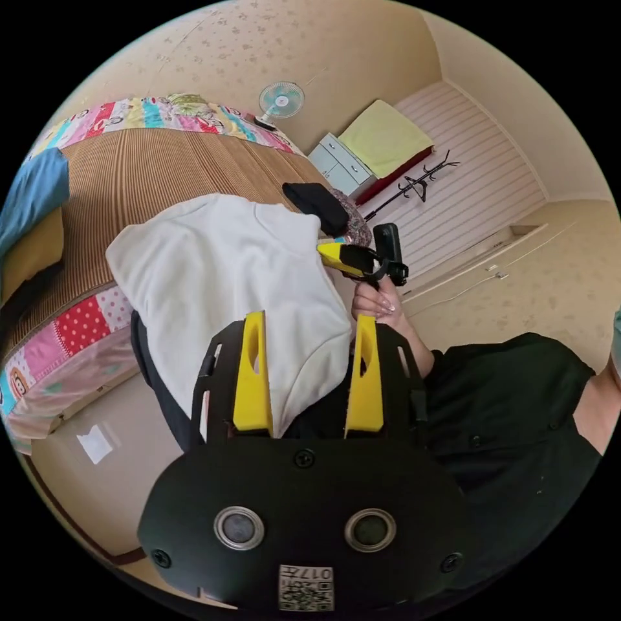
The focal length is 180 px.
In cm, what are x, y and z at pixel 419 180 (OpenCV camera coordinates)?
(156.7, -199.9, 196.4)

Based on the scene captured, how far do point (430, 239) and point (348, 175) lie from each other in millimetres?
1590

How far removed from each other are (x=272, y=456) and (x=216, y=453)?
1.9 cm

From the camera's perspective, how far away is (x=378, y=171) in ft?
6.60

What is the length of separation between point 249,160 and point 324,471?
121.8cm

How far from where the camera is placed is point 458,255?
2.22 m

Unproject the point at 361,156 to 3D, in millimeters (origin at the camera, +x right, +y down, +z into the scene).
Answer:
(711, -2323, 1990)

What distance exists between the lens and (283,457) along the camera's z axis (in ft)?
0.15

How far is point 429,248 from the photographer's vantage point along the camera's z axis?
8.114 feet

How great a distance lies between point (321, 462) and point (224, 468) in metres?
0.03

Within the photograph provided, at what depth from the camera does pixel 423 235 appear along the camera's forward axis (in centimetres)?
242.0

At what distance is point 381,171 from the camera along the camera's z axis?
6.532 feet

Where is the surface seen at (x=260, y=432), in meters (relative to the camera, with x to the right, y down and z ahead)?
(-0.020, 0.044, 0.060)

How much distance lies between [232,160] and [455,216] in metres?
3.00

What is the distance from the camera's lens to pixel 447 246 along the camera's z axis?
2.30 m

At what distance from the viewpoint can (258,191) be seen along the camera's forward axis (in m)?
0.69

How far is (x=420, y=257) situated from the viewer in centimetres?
261.5

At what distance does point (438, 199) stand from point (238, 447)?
3.30 metres
